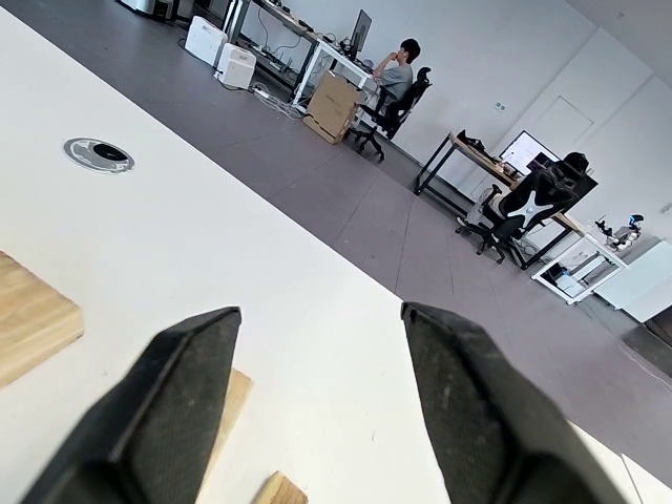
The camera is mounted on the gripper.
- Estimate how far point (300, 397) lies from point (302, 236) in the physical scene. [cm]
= 20.9
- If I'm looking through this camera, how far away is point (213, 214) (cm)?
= 32.8
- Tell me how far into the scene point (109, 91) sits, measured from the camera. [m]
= 0.394
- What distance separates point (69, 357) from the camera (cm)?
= 17.6
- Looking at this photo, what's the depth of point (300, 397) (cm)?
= 22.4
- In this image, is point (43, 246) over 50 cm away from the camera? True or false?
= false
